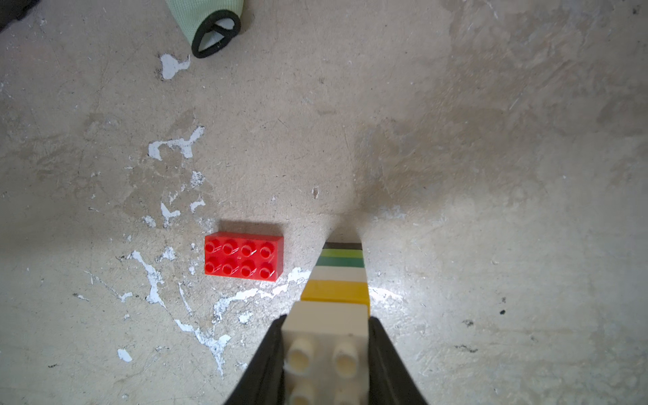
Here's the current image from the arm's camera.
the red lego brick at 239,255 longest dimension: 6.8 centimetres
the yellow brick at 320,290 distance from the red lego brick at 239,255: 9.9 centimetres
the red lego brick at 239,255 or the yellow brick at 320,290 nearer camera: the yellow brick
